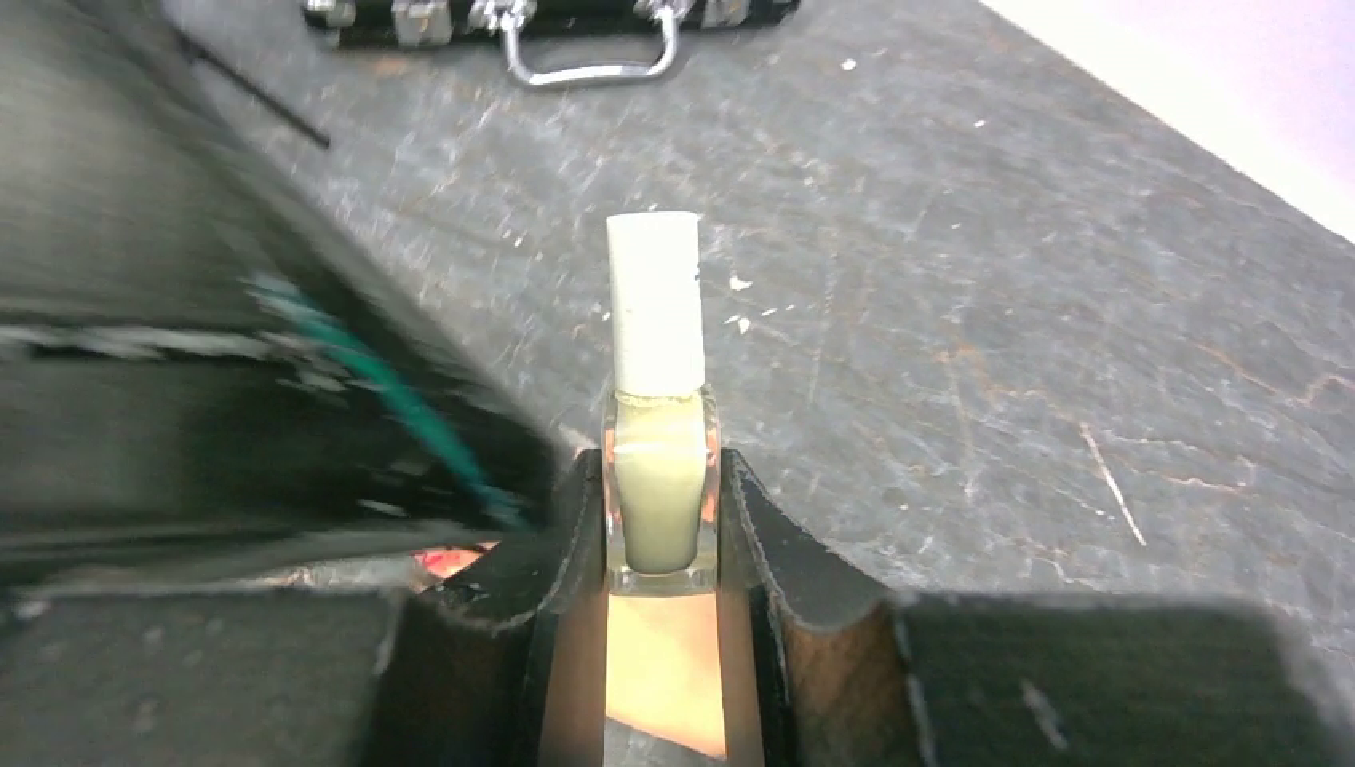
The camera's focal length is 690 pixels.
distance camera to the white cap = 11 cm
the bottle width across = 2 cm
physically larger of the bottle, the white cap = the bottle
distance from the bottle @ (660, 427) to the white cap @ (651, 238) = 3 cm
the bottle camera range = 11 cm
